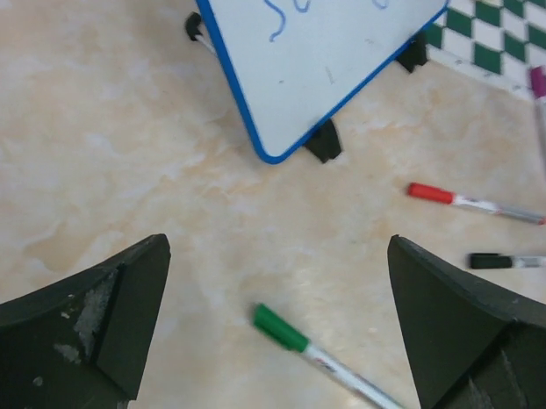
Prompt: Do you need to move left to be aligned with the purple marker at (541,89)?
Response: no

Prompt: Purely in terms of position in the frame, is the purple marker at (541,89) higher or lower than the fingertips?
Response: higher

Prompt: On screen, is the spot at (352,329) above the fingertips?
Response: no

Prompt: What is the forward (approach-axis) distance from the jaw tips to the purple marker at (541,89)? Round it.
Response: ~0.27 meters

